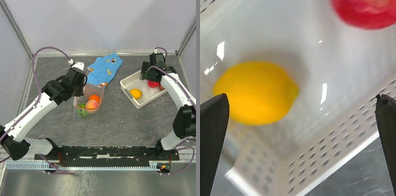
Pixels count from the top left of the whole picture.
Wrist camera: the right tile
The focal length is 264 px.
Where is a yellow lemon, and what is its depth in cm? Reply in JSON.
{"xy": [256, 93], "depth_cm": 25.3}
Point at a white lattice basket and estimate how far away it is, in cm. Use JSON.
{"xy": [291, 175], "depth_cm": 28.0}
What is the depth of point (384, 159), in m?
0.328
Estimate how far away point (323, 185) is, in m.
0.334
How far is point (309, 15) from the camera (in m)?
0.299
